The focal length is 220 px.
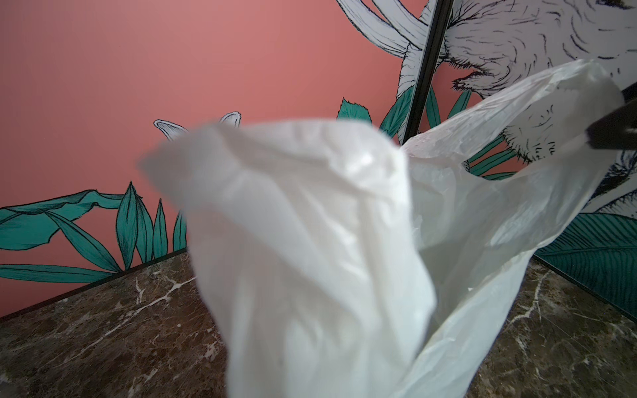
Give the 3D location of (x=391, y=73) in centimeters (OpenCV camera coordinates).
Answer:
(23.7, -33.7, 67.0)

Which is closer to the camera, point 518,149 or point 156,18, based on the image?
point 156,18

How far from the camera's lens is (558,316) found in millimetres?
436

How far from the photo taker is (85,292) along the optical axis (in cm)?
46.6

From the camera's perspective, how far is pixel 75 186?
414 millimetres

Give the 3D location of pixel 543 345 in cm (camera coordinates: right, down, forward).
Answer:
(41.1, 25.4, 39.7)

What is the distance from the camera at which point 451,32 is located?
24.97 inches

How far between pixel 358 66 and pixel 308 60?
157 millimetres

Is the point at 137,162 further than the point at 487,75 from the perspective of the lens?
No

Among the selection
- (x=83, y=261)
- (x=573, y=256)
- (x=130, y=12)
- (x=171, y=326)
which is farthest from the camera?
(x=573, y=256)

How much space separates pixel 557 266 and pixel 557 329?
9.21 inches

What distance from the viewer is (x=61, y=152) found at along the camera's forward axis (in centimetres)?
38.3

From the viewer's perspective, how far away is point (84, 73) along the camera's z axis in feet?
1.164

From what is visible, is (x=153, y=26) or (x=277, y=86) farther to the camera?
(x=277, y=86)

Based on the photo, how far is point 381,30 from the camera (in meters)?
0.588

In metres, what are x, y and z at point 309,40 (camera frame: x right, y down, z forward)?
(-0.007, -0.327, 0.512)

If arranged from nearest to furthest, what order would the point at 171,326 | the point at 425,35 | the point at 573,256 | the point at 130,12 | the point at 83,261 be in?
the point at 130,12, the point at 171,326, the point at 83,261, the point at 573,256, the point at 425,35

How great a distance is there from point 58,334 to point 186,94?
47.8 cm

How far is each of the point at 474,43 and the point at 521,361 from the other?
2.238 feet

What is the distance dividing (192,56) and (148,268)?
0.440 m

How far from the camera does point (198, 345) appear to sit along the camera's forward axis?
394 mm

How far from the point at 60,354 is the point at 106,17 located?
0.528m

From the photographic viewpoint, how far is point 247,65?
0.471 m
